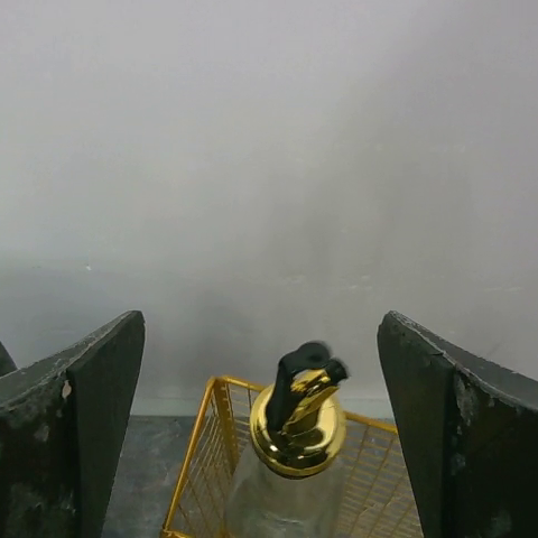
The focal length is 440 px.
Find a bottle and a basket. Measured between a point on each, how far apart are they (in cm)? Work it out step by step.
Bottle: pixel (294, 492), depth ≈ 17.9 cm
Basket: pixel (378, 509), depth ≈ 40.7 cm
Difference across the image ≈ 16.3 cm
Depth difference = 40.7 - 17.9 = 22.8 cm
Total distance = √(difference across the image² + depth difference²) = √(16.3² + 22.8²) = 28.0 cm
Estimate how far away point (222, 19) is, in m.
0.233
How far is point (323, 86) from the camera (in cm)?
25.6
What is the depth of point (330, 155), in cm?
28.8
